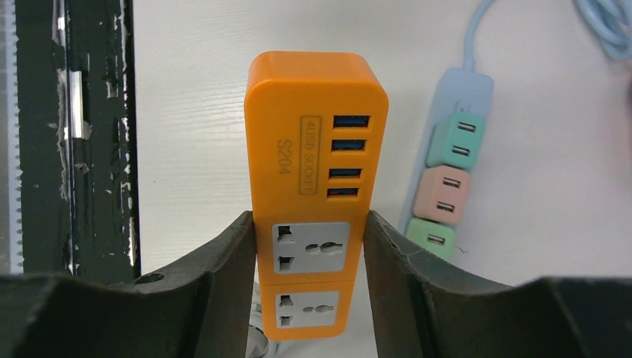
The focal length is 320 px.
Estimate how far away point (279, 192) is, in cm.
12.3
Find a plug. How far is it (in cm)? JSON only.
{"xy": [428, 234], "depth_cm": 22.9}
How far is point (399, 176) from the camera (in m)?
0.30
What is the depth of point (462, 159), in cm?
23.0
